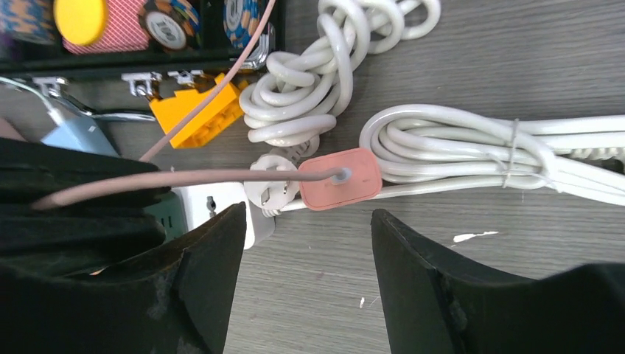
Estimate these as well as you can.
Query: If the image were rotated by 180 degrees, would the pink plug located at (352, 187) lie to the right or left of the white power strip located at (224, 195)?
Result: left
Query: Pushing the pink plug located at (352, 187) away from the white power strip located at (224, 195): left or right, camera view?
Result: right
